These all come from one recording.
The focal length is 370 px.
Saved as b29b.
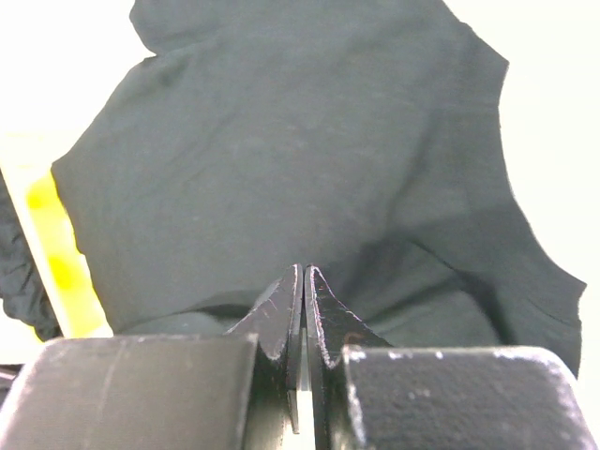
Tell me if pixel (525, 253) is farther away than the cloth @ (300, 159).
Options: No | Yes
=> No
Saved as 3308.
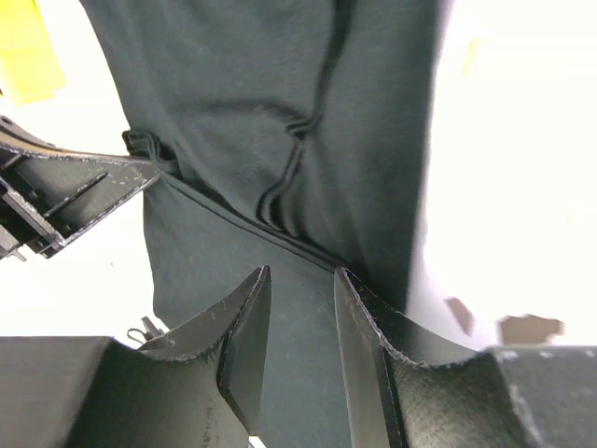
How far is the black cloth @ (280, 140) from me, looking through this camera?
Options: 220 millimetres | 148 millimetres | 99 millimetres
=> 148 millimetres
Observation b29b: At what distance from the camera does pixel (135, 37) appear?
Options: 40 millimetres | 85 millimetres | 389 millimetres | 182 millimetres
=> 389 millimetres
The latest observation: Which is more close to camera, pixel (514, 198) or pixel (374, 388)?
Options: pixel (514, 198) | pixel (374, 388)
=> pixel (374, 388)
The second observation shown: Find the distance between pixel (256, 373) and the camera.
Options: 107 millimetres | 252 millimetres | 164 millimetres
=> 107 millimetres
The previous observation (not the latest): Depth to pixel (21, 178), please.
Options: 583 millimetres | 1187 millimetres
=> 583 millimetres
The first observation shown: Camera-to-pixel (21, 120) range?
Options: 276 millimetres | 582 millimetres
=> 582 millimetres
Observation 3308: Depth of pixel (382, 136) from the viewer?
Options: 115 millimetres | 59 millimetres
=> 115 millimetres
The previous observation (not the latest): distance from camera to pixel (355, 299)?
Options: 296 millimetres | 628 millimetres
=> 296 millimetres
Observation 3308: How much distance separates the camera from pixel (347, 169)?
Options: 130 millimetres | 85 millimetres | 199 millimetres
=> 130 millimetres
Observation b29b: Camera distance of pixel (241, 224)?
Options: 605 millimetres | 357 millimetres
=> 357 millimetres
